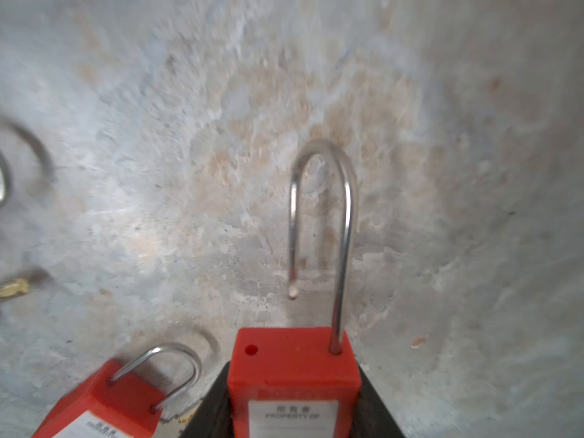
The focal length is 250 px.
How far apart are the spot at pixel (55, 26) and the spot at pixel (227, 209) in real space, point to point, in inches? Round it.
Around 3 in.
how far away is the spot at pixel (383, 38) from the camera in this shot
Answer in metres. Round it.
Around 0.09 m.
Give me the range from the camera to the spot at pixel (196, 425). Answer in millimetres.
Around 60 mm.
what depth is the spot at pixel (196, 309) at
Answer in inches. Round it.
Around 5 in.
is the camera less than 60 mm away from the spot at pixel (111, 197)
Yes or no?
No.
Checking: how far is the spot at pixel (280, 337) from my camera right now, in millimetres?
Around 79 mm.
